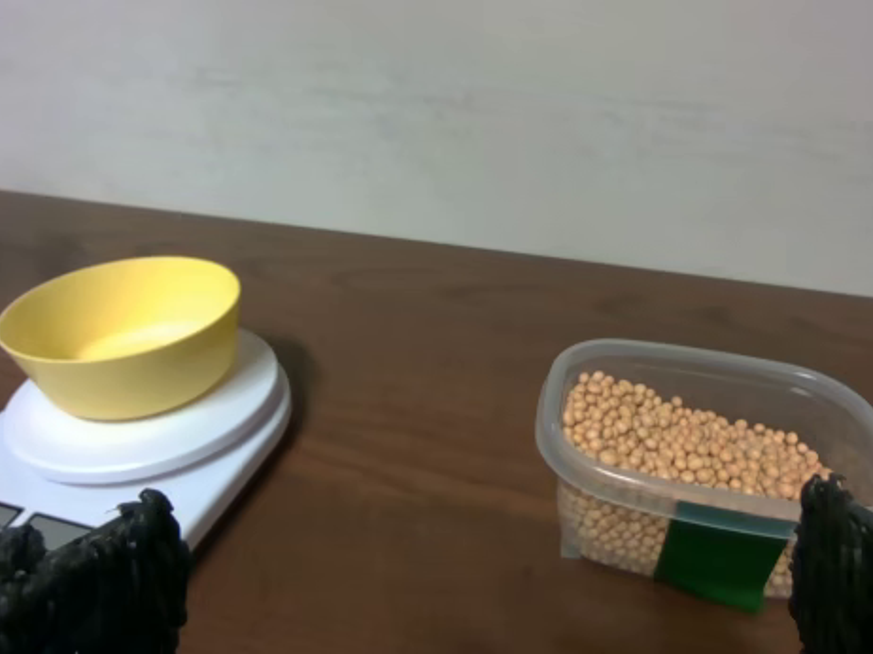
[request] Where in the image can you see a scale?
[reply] (x=220, y=482)
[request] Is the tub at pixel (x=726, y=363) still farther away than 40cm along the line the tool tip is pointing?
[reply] no
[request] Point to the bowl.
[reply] (x=121, y=335)
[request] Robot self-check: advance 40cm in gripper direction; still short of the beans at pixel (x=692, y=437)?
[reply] no
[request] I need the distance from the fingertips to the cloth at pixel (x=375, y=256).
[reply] no cloth visible
